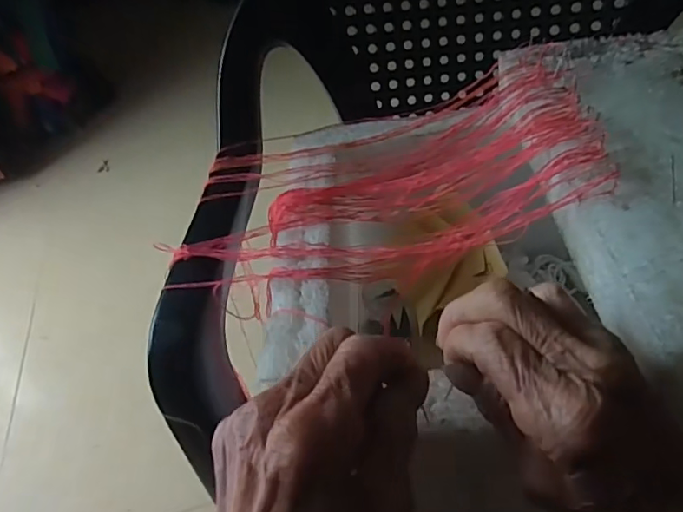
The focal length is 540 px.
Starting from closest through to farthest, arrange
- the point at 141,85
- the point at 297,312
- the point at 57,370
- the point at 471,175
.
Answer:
the point at 297,312, the point at 471,175, the point at 57,370, the point at 141,85

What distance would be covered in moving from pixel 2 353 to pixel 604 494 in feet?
5.73

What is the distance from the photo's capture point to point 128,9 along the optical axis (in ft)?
6.02

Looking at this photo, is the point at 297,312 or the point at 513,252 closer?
the point at 297,312

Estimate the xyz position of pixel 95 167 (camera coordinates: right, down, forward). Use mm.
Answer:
(-662, -238, 1499)

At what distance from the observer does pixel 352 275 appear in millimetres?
325

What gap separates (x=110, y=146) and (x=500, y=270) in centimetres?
139.5

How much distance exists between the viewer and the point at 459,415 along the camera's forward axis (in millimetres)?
241

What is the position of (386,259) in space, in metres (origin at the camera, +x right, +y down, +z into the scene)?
(0.027, 0.002, 0.327)

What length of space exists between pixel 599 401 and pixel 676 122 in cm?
21.0

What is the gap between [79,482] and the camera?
0.90m

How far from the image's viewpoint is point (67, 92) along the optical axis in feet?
5.48

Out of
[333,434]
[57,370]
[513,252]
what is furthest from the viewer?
[57,370]

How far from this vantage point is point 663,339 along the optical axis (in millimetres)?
203

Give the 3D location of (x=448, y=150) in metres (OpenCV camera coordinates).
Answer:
(0.073, -0.072, 0.368)

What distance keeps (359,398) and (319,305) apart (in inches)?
4.83

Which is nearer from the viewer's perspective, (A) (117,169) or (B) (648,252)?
(B) (648,252)

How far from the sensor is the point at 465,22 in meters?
0.48

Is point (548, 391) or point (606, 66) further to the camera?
point (606, 66)

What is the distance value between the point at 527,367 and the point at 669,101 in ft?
0.75

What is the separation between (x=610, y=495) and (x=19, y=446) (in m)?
0.96

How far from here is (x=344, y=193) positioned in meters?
0.38

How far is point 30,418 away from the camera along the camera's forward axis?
92.5 cm
